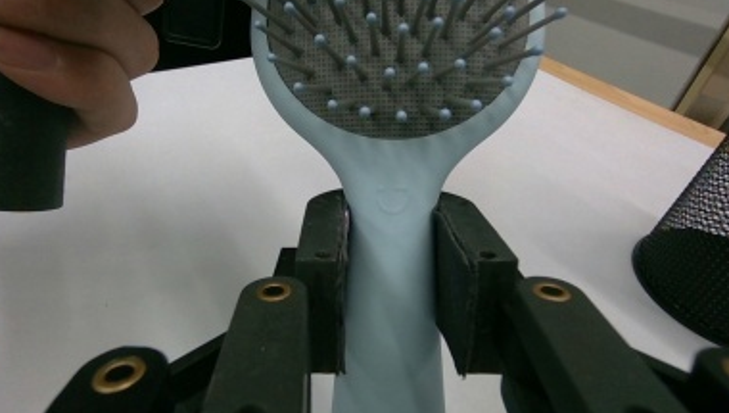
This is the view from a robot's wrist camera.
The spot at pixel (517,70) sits 9.2 centimetres from the camera.
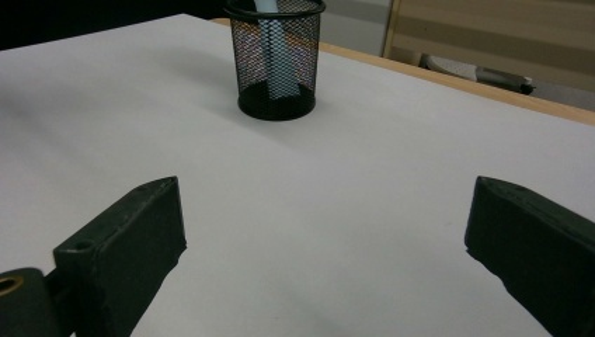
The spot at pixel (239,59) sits 28.2 centimetres from the camera.
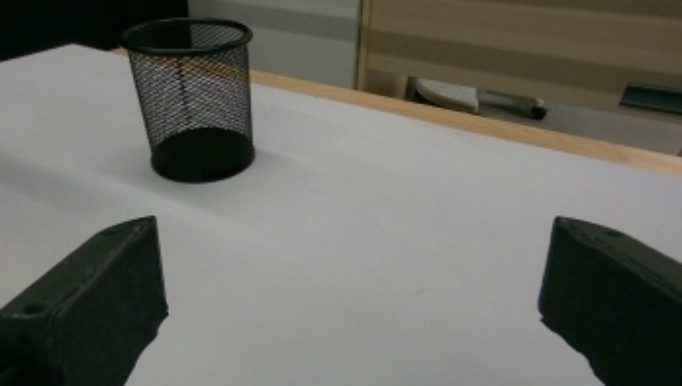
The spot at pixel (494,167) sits 35.5 centimetres from the camera.
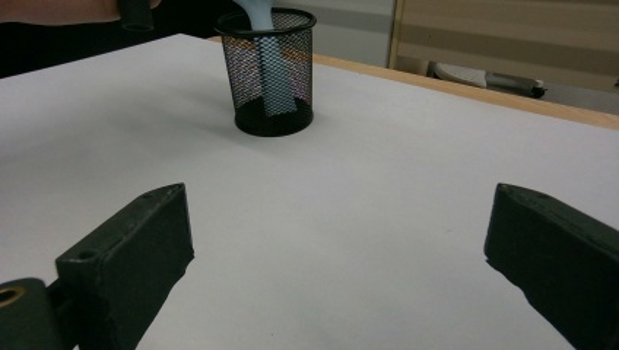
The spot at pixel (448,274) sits 18.3 centimetres from the camera.
